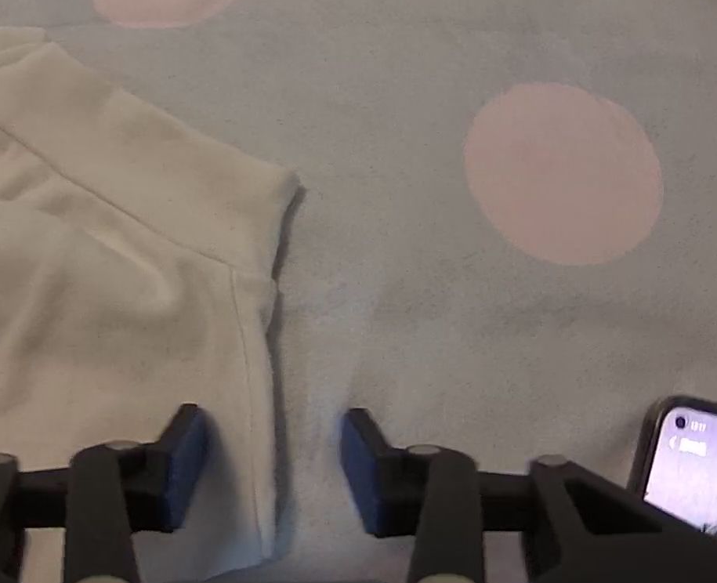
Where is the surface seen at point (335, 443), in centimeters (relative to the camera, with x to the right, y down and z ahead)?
(-0.6, 4.5, 16.9)

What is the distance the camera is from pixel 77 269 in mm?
158

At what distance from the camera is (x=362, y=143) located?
19.4 centimetres

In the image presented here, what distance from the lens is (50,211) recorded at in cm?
17.4

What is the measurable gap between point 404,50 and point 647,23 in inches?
4.44

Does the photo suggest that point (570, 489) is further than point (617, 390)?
No

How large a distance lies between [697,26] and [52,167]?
0.903 feet

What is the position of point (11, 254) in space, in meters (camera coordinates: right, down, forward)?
(-0.103, -0.011, 0.154)

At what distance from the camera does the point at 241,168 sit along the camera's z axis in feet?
0.595

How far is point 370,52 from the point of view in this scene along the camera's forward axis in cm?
20.5

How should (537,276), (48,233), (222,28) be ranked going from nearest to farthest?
1. (48,233)
2. (537,276)
3. (222,28)

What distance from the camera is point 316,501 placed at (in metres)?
0.163

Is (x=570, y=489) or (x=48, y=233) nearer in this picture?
(x=570, y=489)

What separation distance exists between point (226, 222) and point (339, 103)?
6.0 cm

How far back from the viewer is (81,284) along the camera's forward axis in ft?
0.519

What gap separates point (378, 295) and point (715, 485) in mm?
130

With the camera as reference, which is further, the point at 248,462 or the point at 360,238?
the point at 360,238

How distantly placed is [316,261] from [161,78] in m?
0.093

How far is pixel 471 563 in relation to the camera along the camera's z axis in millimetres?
64

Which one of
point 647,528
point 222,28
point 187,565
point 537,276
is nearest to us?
point 647,528

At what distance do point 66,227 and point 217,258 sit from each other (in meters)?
0.048

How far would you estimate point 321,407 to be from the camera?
172 mm

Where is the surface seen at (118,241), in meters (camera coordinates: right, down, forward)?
(-0.074, -0.016, 0.171)
